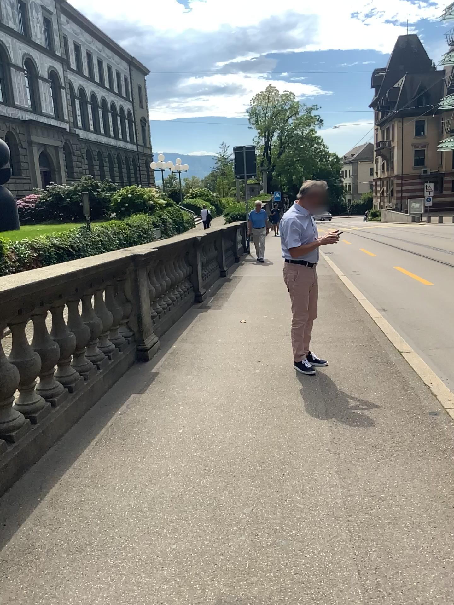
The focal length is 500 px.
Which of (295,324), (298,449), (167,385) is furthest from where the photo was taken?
(295,324)

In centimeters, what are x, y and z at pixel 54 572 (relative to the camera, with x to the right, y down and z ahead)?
(-69, 110, 201)

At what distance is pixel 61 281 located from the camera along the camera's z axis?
10.7 ft

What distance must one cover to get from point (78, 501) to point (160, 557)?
0.61 m

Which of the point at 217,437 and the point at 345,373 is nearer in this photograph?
the point at 217,437

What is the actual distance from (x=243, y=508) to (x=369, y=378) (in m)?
2.09

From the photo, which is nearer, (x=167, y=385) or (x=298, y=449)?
(x=298, y=449)

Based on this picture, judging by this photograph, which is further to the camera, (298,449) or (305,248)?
(305,248)

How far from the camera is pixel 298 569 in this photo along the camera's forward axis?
2.04 meters

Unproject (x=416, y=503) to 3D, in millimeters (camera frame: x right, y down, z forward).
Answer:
(922, 1007, 2443)

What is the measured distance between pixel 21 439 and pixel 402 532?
6.53 feet

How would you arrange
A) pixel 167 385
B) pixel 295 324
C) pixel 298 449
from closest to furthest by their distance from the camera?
pixel 298 449 → pixel 167 385 → pixel 295 324

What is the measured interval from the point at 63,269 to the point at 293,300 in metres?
2.01

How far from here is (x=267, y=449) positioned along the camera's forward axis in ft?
9.94

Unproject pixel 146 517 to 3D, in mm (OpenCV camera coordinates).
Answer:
(-372, 1039, 2359)

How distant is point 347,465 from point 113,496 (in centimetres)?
128

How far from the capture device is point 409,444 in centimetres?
306

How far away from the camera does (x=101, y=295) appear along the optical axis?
4168 millimetres

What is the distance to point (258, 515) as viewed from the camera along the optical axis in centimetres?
238

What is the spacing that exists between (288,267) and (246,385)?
1.09 metres

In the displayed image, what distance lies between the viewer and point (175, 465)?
9.30ft

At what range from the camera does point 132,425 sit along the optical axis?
3355 millimetres

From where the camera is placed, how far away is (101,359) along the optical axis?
410 cm
